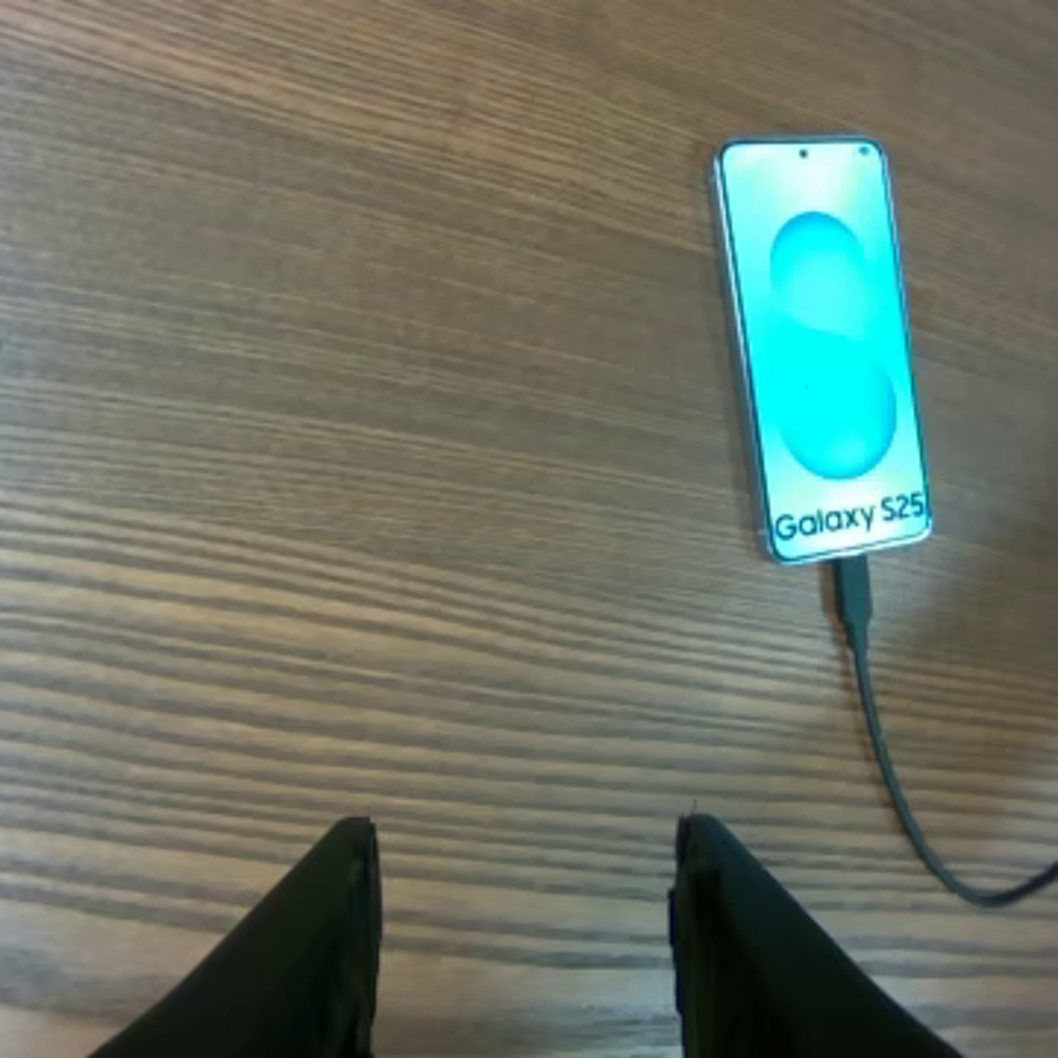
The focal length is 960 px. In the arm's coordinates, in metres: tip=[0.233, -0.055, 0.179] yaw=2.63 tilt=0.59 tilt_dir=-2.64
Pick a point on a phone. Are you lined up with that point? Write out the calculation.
Phone: at (806, 192)
Spot straight below the gripper: (309, 668)
Gap right in the image ≈ 0.165 m
Gap up in the image ≈ 0.162 m
Image right, in the arm's axes = (cos(yaw), sin(yaw)) = (cos(2.63), sin(2.63)) = (-0.872, 0.490)
Image up, in the arm's axes = (-sin(yaw), cos(yaw)) = (-0.490, -0.872)
Move = gap right × image right + gap up × image up = 0.165 × (-0.872, 0.490) + 0.162 × (-0.490, -0.872) = (-0.223, -0.060) m
Target = tip + move = (0.233, -0.055) + (-0.223, -0.060) = (0.010, -0.115) m
Distance to move = √((-0.223)² + (-0.060)²) = 0.231 m
Lined up (within 0.02 m)? 0.231 ≥ 0.02, so no
